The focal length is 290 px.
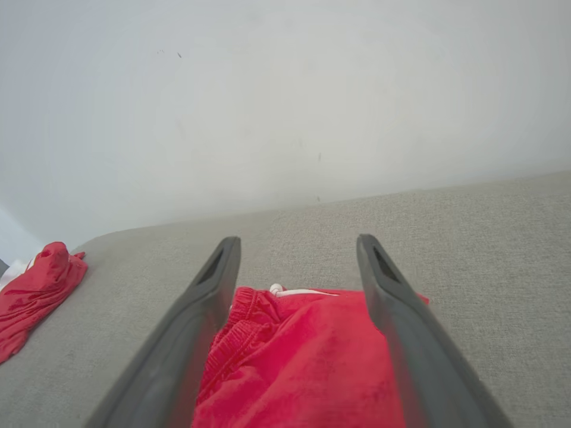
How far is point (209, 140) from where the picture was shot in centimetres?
63.4

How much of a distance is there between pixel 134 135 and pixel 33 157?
15.03 inches

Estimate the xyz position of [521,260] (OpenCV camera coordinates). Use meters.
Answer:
(0.210, 0.041, 0.238)

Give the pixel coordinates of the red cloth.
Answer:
(296, 357)

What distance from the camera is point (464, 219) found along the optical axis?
1.009ft

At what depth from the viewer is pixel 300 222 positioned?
417 mm

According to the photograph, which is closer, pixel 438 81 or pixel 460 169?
pixel 438 81

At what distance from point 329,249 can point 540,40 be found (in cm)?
41.4

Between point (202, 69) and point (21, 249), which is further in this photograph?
point (21, 249)

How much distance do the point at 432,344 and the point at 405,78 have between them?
49.0cm

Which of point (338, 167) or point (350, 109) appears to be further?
point (338, 167)

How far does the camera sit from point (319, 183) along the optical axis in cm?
61.3

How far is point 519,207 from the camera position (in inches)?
11.64

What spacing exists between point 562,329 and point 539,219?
0.430 ft

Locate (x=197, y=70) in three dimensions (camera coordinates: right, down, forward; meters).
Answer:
(-0.158, -0.259, 0.557)

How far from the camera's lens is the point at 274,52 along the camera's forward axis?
50.1cm

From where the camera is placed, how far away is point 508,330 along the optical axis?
0.640 feet

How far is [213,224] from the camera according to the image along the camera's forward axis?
1.652 ft
